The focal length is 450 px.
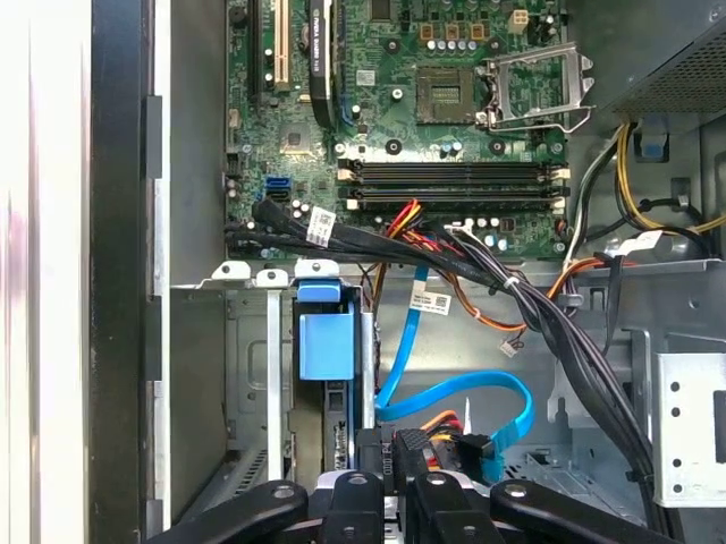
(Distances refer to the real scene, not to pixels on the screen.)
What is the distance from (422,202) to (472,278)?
0.07 meters

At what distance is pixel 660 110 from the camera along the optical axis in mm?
294

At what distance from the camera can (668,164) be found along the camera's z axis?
335 millimetres

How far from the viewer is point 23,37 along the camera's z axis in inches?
13.46

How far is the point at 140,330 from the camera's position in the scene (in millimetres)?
164

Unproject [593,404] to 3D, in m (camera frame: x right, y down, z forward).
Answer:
(0.111, 0.060, 0.212)

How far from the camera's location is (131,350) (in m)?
0.16

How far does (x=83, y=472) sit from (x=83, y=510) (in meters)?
0.03

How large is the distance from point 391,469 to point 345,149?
0.24m

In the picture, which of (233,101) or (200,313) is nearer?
(200,313)

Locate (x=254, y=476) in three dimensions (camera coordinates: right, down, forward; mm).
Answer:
(-63, 119, 266)

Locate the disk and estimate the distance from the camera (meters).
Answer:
(330, 341), 0.180 meters

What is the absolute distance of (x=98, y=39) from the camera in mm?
164

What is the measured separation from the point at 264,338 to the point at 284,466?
157mm

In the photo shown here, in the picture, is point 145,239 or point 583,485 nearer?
point 145,239

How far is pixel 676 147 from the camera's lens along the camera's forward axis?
13.21 inches

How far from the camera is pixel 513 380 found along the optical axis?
19.8 cm
